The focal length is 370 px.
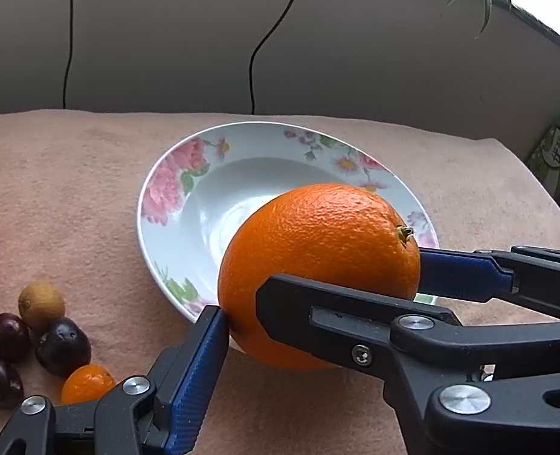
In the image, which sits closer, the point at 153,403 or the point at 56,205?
the point at 153,403

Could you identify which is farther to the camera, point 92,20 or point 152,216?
point 92,20

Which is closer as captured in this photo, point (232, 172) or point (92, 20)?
point (232, 172)

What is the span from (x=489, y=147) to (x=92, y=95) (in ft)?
1.66

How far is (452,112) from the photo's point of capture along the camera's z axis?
57.5 centimetres

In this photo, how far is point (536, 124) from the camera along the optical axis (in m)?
0.65

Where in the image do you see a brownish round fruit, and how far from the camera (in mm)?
[40,307], 145 mm

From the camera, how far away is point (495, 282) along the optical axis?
4.82 inches

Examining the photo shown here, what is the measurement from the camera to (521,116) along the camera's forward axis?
625 millimetres

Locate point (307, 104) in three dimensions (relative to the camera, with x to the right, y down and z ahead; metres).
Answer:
(0.036, -0.169, 0.494)

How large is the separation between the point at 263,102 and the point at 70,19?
27.2 centimetres

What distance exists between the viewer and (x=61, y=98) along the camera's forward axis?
1.257ft

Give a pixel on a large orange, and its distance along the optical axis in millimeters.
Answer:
(317, 231), 106 millimeters

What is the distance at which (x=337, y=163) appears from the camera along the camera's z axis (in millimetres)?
267

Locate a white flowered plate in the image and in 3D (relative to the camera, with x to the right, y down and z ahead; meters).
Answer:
(179,183), at (-0.061, -0.026, 0.217)

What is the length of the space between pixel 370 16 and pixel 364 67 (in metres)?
0.08

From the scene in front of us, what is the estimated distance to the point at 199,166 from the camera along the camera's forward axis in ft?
0.76

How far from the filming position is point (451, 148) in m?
0.39

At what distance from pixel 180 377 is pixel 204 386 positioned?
1.1cm

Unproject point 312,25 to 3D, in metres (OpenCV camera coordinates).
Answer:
(0.036, -0.248, 0.409)

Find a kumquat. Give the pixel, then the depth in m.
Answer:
(84, 383), 0.131 m
